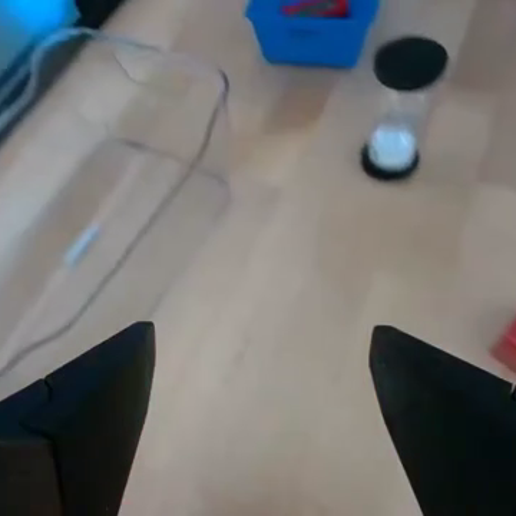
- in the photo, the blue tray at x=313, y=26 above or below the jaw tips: Above.
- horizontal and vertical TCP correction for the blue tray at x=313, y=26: 7.4 centimeters right, then 11.3 centimeters up.
